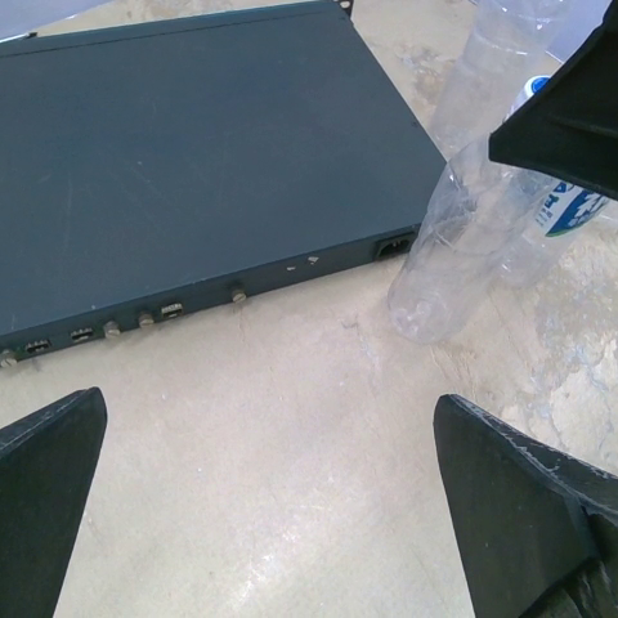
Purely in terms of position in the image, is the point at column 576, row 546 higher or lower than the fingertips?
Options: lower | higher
lower
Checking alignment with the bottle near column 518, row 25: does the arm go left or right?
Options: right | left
right
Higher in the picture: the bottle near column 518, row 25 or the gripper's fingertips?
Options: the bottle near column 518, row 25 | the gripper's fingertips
the bottle near column 518, row 25
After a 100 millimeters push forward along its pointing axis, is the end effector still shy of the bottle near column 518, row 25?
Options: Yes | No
Yes
